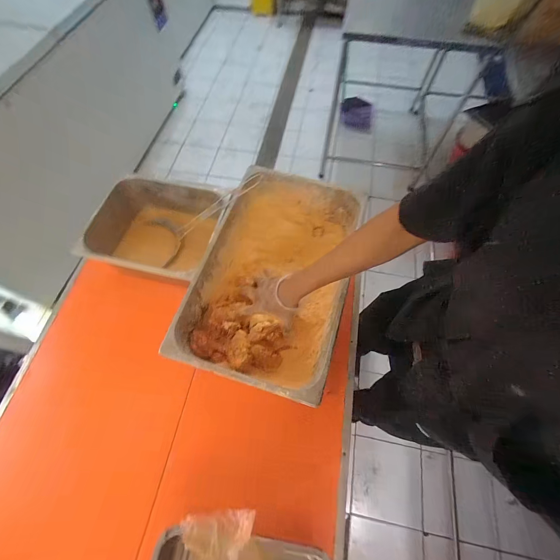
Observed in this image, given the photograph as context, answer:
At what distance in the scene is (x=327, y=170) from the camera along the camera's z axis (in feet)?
6.563

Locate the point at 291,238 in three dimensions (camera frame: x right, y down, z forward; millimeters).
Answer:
(32, -121, 796)

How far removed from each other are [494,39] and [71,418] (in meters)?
2.305

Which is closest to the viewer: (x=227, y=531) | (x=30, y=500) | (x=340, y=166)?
(x=227, y=531)

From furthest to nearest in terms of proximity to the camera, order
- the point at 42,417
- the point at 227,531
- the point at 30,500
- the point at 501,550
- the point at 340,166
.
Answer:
the point at 340,166 → the point at 501,550 → the point at 42,417 → the point at 30,500 → the point at 227,531

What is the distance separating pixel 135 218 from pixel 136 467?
2.203 feet

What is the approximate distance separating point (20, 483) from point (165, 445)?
1.003ft

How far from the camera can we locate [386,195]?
196.5 cm

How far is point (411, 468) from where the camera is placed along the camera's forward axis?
4.095 feet

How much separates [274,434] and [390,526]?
2.744 feet

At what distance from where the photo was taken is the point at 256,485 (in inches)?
27.42

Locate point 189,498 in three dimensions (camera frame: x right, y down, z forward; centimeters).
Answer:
(-22.8, 54.8, 67.0)

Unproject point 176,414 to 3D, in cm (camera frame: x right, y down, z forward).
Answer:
(-31.4, 40.8, 81.4)

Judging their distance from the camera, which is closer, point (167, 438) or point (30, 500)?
point (30, 500)

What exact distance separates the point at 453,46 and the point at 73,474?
7.069 feet

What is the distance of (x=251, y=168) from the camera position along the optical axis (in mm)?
704

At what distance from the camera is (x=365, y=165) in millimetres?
1851

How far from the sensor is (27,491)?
587 mm

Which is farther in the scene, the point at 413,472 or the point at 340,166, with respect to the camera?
the point at 340,166

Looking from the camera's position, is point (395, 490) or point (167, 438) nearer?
point (167, 438)

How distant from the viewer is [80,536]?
1.825 feet

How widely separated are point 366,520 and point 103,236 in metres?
1.493

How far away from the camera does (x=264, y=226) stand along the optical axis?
78.1 cm
